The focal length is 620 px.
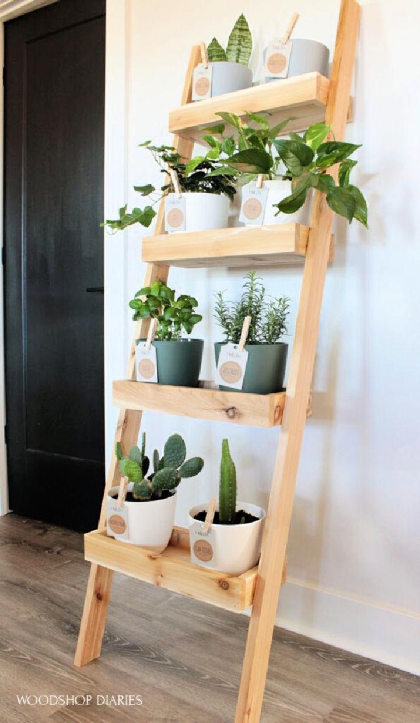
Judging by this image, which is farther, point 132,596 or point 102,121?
point 102,121

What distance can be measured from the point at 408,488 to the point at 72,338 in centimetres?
147

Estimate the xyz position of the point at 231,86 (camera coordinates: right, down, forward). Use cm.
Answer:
(6, -74, 165)

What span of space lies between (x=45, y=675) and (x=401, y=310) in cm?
129

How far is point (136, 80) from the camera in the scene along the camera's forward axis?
6.90 ft

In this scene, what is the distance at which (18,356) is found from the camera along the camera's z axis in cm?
273

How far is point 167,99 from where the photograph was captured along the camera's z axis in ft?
6.66

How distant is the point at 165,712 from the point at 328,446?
0.78 meters

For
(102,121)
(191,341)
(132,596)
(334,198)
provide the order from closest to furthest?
(334,198)
(191,341)
(132,596)
(102,121)

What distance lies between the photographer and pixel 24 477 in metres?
2.75

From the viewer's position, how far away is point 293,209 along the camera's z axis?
134cm

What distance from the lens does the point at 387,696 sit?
1.47m

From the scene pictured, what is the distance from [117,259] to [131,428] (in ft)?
2.36

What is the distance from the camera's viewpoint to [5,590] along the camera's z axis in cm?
199

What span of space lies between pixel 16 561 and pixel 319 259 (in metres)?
1.58

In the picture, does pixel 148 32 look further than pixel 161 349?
Yes

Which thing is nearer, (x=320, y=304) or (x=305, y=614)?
(x=320, y=304)

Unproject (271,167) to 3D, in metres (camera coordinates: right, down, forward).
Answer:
(0.14, -0.45, 1.43)

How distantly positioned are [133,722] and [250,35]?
68.6 inches

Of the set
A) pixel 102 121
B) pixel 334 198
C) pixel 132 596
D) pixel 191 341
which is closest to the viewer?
pixel 334 198

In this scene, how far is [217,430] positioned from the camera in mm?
1968

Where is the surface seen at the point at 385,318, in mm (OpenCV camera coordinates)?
(463, -112, 1627)

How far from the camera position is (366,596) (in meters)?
1.68
